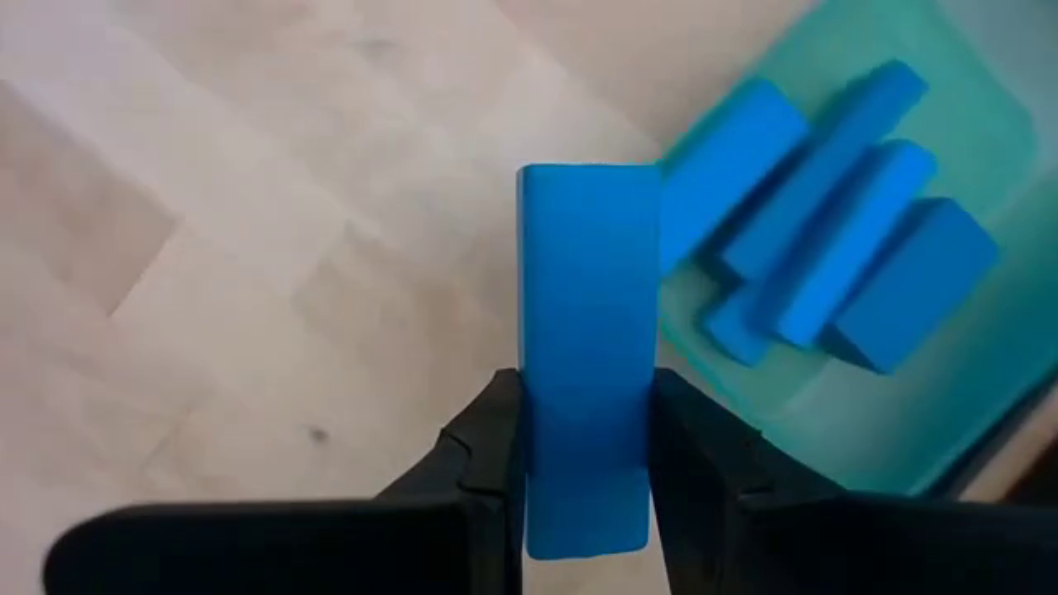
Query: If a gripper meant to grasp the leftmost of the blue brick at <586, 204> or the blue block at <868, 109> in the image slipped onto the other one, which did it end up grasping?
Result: The blue block
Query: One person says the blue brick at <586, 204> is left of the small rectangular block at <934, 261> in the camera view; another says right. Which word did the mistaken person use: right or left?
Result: Right
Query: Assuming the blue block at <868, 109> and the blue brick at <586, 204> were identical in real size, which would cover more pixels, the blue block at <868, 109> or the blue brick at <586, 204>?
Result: The blue brick
